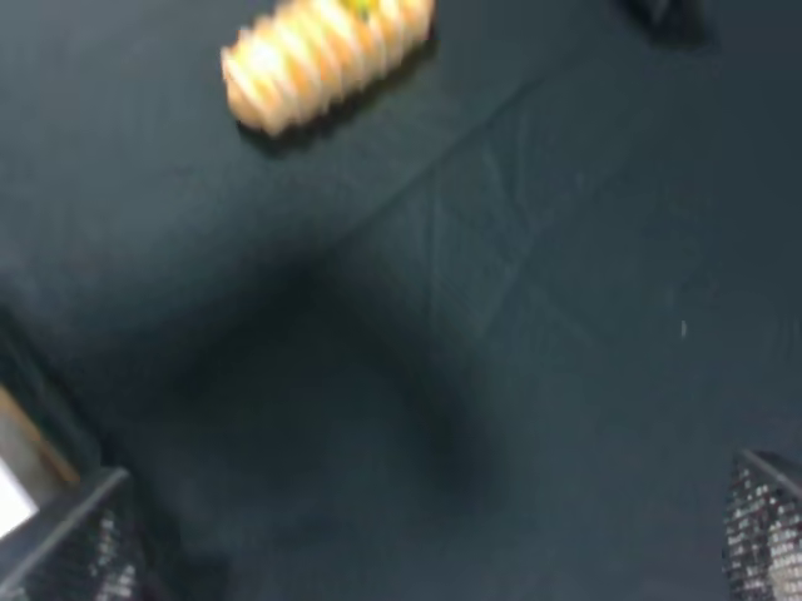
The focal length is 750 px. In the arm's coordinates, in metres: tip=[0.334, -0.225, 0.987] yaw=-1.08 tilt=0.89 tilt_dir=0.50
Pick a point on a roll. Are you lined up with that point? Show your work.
Roll: pixel (327, 55)
Going straight down, the gripper lands: below the picture
Gap right in the picture ≈ -0.048 m
Gap up in the picture ≈ 0.317 m
Picture right, in the arm's axes = (cos(yaw), sin(yaw)) = (cos(-1.08), sin(-1.08)) = (0.471, -0.882)
Picture up, in the arm's axes = (-sin(yaw), cos(yaw)) = (0.882, 0.471)
Move = gap right · picture right + gap up · picture up = -0.048 · (0.471, -0.882) + 0.317 · (0.882, 0.471) = (0.257, 0.192) m
Target = tip + move = (0.334, -0.225) + (0.257, 0.192) = (0.591, -0.033) m
Distance to move = √(0.257² + 0.192²) = 0.321 m
Lined up (within 0.02 m)? 0.321 ≥ 0.02, so no
